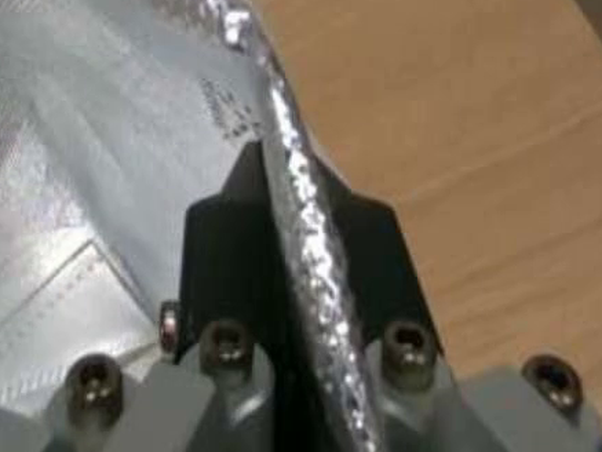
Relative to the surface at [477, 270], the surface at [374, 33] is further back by 103 millimetres.
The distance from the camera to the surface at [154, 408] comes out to 80 millimetres.
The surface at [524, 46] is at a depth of 446 millimetres.
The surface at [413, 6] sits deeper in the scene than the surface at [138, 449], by 416 millimetres.
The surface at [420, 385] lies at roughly 94 millimetres from the camera.
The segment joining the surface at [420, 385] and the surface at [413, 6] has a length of 425 millimetres.
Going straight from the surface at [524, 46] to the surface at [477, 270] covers 130 millimetres.
